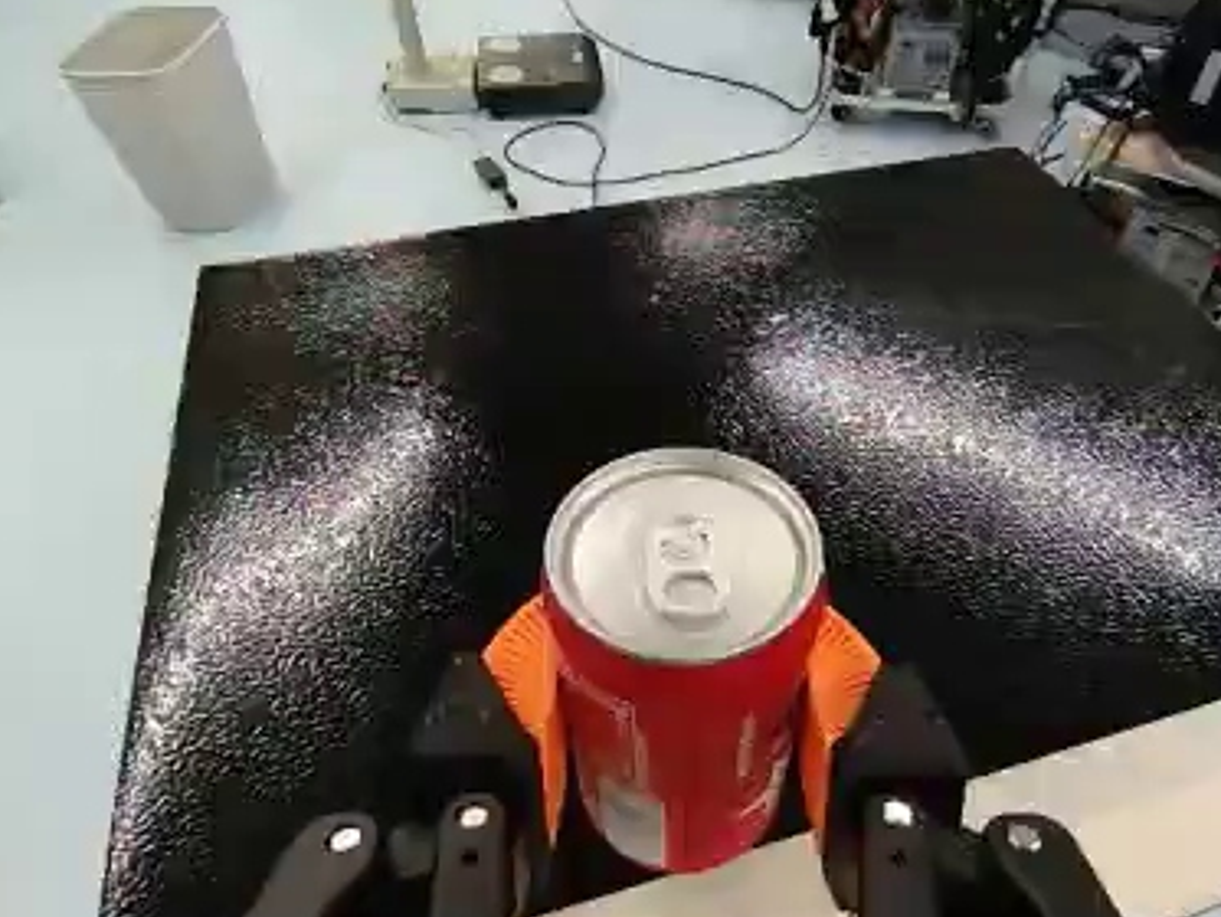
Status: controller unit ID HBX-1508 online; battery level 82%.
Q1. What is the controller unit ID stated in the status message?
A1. The controller unit ID is HBX-1508.

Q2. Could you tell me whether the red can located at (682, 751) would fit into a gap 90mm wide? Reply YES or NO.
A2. YES

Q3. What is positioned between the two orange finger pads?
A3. A red can

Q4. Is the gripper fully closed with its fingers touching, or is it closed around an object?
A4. Closed around an object

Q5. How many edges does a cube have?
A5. A cube has twelve edges.

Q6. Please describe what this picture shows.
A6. A gripper with orange finger pads holds a red can with a silver top above a black surface, with a pale bin, cables and equipment on the floor in the background.

